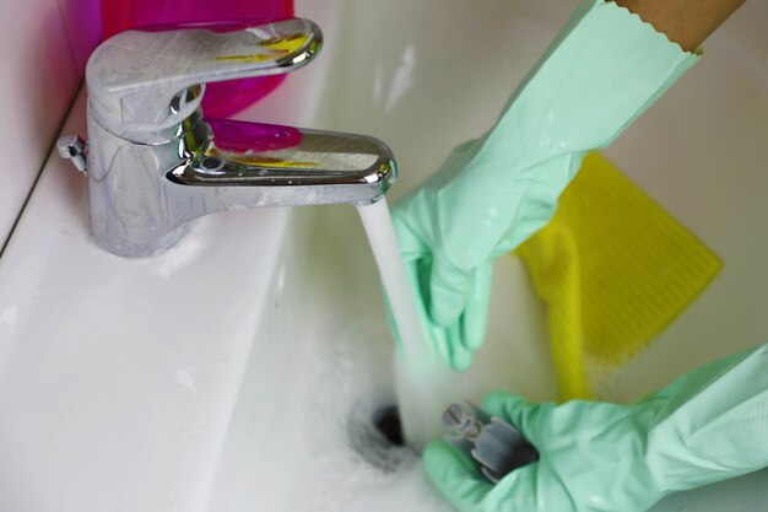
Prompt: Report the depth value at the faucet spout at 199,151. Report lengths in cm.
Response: The depth is 63.7 cm.

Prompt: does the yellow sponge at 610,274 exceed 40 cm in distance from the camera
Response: yes

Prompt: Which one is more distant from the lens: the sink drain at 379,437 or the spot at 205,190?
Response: Probably the sink drain at 379,437.

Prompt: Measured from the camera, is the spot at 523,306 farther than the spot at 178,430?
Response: yes

